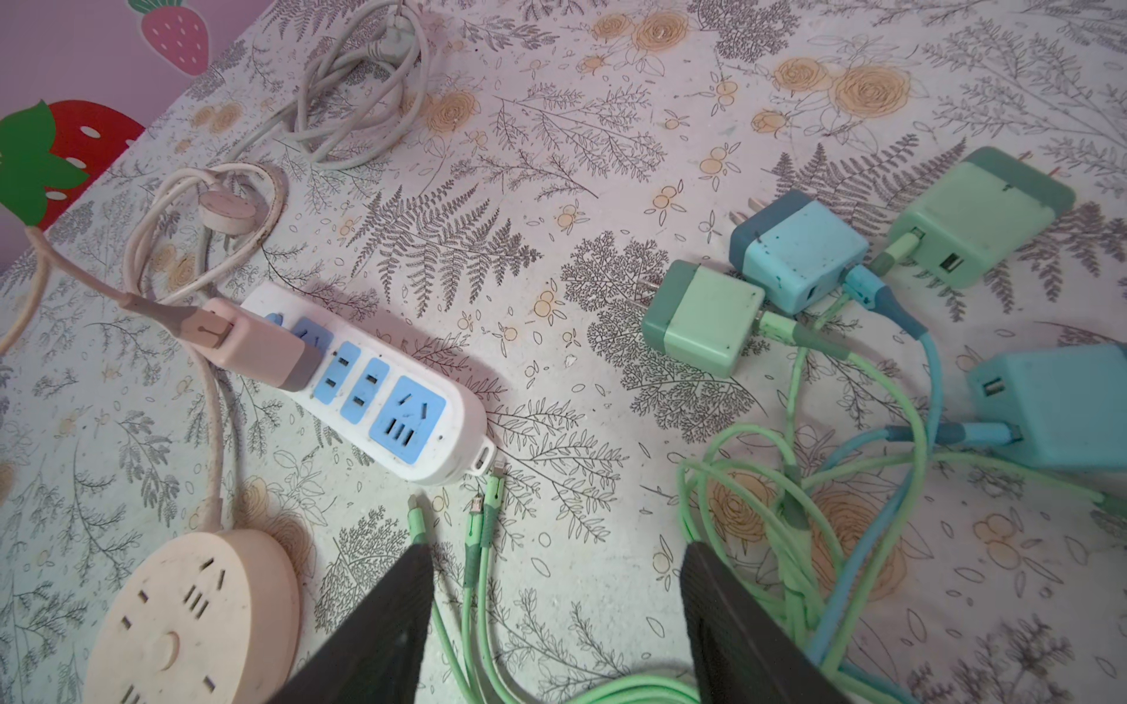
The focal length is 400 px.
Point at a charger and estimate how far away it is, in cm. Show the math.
Position in the image: (992, 201)
Opposite edges: (948, 172), (1010, 253)
Size in pixels = √((1010 - 948)² + (253 - 172)²) = 102 px
Actual size ≈ 4.2 cm
Distance from the camera = focal length × actual size / size in pixels = 400 × 4.2 / 102 = 16.5 cm
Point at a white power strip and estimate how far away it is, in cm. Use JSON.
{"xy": [412, 419], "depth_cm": 20.3}
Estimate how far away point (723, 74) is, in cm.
26.7
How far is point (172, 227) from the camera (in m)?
0.372
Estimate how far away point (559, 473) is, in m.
0.203
